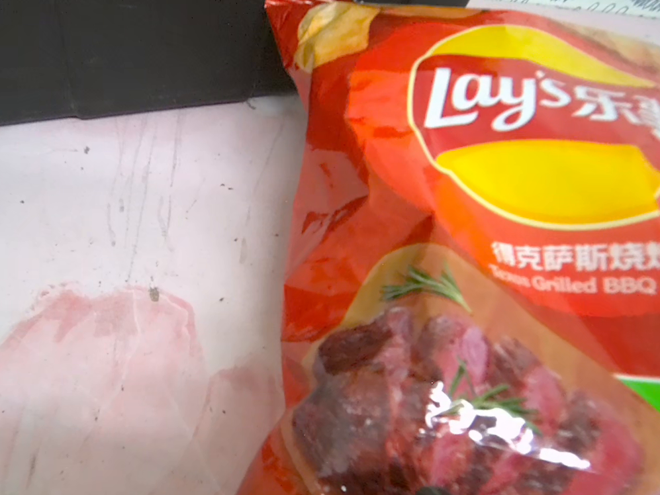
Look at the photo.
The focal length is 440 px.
the surface at <147, 1> depth (from camera): 17.3cm
3D distance between the surface at <249, 66> and the surface at <376, 404>: 17.8cm
dist the surface at <275, 350> to the surface at <183, 106>: 13.9cm
distance camera to the surface at <249, 66>: 23.0cm
